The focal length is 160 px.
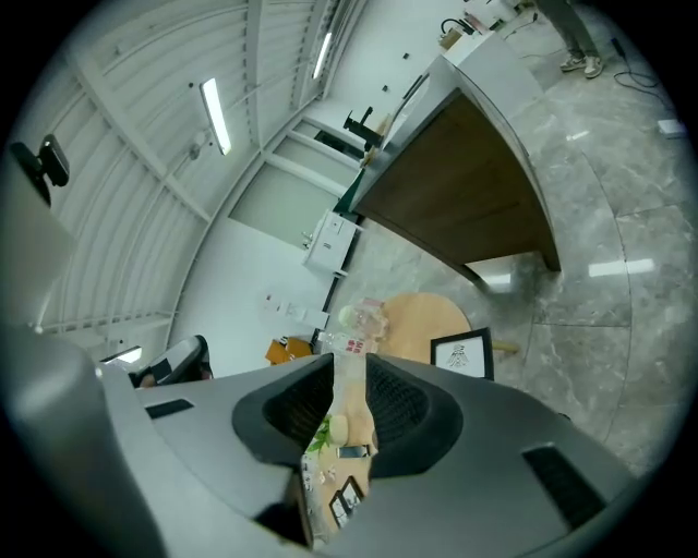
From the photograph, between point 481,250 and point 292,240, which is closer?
point 481,250

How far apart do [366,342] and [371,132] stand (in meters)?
0.917

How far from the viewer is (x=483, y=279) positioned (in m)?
0.732

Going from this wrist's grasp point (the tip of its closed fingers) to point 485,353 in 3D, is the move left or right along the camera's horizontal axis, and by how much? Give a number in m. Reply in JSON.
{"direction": "right", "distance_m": 0.279}

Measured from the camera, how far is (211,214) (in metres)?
2.441

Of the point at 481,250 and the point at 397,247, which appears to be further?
the point at 397,247

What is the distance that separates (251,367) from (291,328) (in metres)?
1.101

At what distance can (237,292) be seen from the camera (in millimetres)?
2656

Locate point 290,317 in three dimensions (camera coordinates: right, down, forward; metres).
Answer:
(-1.035, 0.720, 2.753)

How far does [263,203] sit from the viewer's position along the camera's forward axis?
3.077 metres

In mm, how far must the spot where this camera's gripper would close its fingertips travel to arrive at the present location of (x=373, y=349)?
567

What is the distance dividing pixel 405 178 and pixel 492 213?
27.0 cm

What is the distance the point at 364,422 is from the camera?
47.7 cm

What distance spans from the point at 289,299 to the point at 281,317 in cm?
37.8

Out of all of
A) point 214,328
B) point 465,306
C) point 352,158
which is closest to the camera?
point 465,306

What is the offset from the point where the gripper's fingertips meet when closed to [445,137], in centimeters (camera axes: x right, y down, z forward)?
(20.0, -33.2, 13.5)

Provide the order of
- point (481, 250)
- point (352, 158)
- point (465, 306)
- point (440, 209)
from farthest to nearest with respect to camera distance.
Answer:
point (352, 158) → point (465, 306) → point (481, 250) → point (440, 209)

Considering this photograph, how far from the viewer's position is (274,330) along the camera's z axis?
282.3cm

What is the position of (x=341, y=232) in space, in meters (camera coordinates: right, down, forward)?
(-0.140, -0.823, 2.984)

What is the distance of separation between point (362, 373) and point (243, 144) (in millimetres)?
4161

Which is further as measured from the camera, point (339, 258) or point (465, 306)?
point (339, 258)

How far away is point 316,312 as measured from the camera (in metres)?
2.922

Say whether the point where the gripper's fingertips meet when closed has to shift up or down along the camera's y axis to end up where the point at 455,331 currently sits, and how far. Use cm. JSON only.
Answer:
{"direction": "down", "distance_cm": 8.3}

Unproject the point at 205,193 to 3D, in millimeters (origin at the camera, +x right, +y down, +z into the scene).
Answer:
(-2525, -1469, 2144)

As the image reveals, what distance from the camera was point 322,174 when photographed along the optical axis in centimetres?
362.6

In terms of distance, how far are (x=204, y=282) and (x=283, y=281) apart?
1511mm

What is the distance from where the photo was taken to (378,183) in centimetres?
43.2
